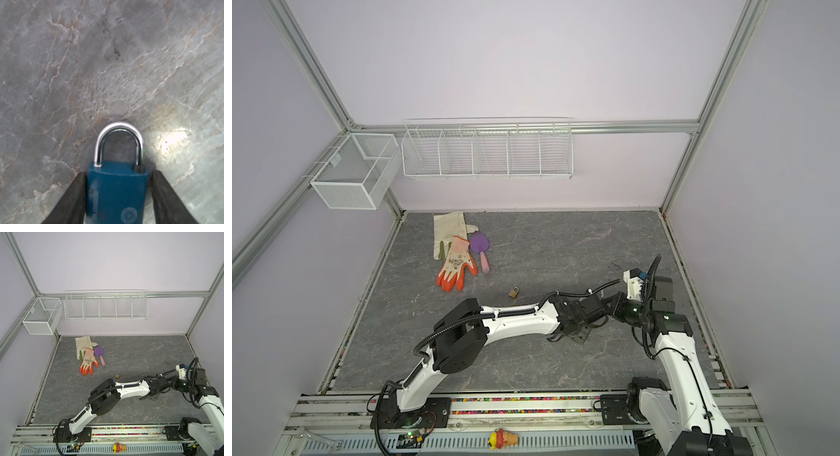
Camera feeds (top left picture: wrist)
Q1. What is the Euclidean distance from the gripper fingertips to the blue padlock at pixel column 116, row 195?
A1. 0.012m

